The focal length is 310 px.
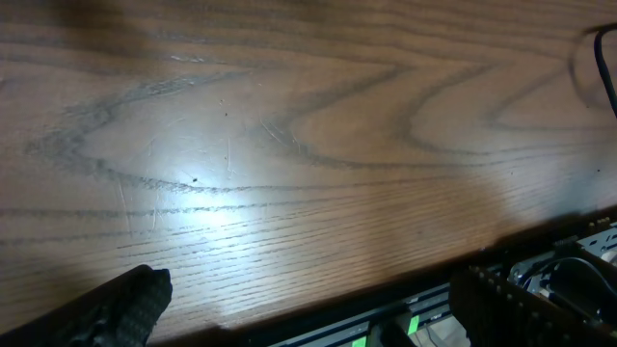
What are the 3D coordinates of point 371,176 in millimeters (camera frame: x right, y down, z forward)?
(47, 2, 243)

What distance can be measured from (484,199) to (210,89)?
0.28 m

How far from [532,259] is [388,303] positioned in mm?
190

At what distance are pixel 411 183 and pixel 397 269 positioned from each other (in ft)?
0.31

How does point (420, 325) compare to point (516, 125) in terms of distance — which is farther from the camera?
point (420, 325)

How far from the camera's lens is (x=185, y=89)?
16.6 cm

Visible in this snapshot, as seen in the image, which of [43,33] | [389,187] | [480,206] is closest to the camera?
[43,33]

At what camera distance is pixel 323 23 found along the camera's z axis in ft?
0.59

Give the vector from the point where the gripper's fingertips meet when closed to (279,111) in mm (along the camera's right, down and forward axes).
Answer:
(-18, -72, 97)

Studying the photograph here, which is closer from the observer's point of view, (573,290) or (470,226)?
(470,226)

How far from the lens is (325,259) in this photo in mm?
259

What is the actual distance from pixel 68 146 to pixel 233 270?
5.04 inches

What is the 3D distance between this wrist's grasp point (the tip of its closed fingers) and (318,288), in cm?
18.7

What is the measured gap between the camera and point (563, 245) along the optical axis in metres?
0.38

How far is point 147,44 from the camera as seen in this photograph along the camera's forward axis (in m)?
0.15

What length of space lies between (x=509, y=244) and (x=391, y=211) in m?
0.21

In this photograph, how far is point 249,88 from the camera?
17.9 centimetres

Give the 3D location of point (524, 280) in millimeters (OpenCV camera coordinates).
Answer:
(247, 122, 358)

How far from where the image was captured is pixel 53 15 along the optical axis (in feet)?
0.44

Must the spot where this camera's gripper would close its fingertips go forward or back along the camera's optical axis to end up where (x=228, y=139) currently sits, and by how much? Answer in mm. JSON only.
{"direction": "forward", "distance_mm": 91}

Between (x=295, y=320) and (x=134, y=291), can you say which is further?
(x=295, y=320)

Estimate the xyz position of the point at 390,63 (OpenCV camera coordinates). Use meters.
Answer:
(0.054, -0.074, 0.209)

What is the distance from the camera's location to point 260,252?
9.05 inches

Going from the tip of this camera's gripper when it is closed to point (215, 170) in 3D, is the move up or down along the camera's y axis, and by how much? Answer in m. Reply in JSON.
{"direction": "up", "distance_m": 0.036}

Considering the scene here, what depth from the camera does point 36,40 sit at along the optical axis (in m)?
0.14

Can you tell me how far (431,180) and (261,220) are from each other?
0.495ft

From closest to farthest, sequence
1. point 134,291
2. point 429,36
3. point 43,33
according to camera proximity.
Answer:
point 134,291, point 43,33, point 429,36
